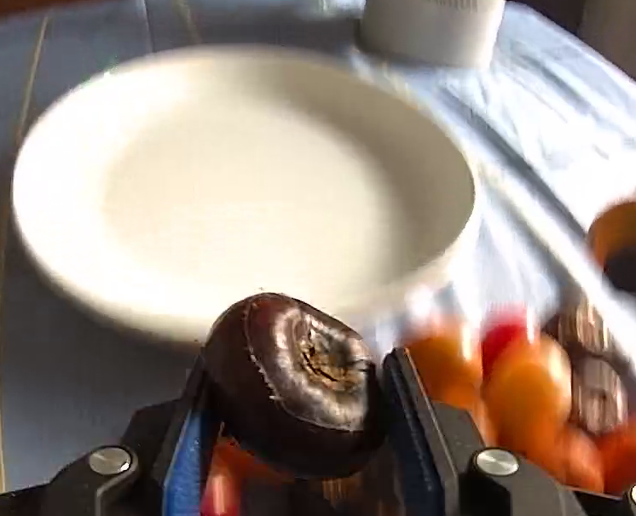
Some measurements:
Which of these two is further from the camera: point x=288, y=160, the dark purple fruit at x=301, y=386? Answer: Point x=288, y=160.
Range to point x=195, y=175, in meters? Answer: 0.306 meters.
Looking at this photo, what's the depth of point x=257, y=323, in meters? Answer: 0.107 meters.
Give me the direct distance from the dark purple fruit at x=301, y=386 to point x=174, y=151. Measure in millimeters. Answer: 253 millimeters.
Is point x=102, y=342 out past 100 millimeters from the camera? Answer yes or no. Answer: Yes.
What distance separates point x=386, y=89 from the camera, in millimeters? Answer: 350 millimeters.
